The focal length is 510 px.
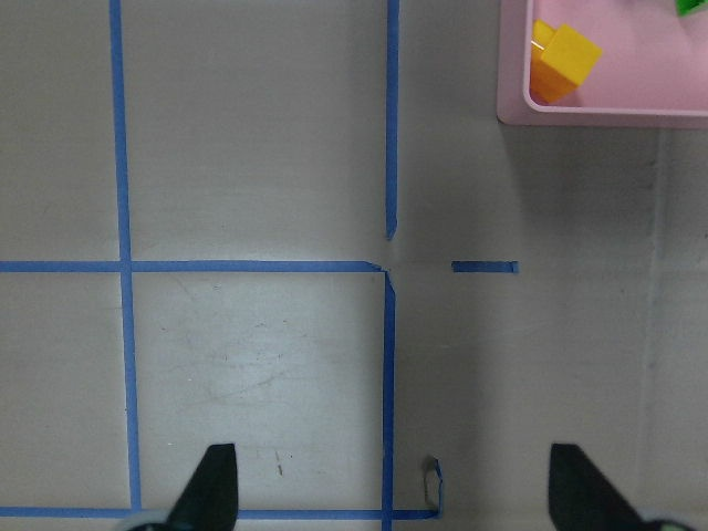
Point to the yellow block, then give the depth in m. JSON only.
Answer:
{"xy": [564, 62], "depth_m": 0.382}

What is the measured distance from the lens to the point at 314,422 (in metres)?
0.479

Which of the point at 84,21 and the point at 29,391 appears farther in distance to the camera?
the point at 29,391

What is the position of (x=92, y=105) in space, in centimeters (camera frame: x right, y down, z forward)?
(-23.2, -14.2, 45.0)

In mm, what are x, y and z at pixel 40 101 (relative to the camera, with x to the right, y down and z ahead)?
(-278, -146, 449)

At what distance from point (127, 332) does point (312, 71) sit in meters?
0.288

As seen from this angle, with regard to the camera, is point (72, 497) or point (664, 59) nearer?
point (664, 59)

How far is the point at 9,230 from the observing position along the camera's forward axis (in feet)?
1.512

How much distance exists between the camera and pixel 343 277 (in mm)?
465

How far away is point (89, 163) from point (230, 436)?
27.9cm

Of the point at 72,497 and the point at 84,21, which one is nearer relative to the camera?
the point at 84,21

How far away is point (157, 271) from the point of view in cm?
46.5

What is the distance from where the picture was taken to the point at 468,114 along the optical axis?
1.480 feet

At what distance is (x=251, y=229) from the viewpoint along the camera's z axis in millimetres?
461

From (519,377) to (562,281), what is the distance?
0.097 meters

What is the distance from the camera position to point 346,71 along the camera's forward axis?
44.7 cm

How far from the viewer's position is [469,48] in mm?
445

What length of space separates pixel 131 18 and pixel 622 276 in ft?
1.610
